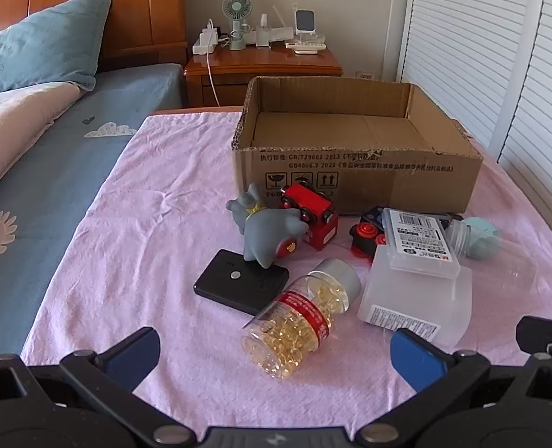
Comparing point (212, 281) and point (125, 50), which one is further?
point (125, 50)

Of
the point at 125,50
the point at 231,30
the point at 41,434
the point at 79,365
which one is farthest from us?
the point at 231,30

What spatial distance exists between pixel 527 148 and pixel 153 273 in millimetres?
734

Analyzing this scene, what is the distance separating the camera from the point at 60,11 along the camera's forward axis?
847 millimetres

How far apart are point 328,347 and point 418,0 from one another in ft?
4.407

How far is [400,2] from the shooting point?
1157 mm

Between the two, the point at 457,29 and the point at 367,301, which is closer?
the point at 367,301

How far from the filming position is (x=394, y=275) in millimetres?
249

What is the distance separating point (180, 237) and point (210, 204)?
0.056 meters

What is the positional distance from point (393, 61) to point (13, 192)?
56.09 inches

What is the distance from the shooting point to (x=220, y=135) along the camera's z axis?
0.501m

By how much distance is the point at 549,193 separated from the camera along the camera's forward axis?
53.8cm

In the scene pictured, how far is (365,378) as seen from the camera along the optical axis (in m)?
0.230

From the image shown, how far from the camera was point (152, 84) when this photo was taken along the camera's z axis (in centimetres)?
93.0

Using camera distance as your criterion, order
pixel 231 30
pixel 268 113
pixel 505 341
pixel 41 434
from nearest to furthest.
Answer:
pixel 41 434 → pixel 505 341 → pixel 268 113 → pixel 231 30

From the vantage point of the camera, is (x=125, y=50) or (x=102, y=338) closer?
(x=102, y=338)

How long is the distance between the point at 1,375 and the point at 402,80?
1.545m

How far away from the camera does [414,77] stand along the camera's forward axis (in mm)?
1214

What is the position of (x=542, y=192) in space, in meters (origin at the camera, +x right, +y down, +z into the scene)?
(0.533, -0.073, 0.558)

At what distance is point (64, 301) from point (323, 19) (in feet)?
4.471

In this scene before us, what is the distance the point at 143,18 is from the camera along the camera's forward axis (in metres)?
1.009

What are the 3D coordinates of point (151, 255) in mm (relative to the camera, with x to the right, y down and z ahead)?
(-119, 29, 323)

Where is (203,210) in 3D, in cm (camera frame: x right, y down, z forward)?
(-7.8, -1.5, 37.2)
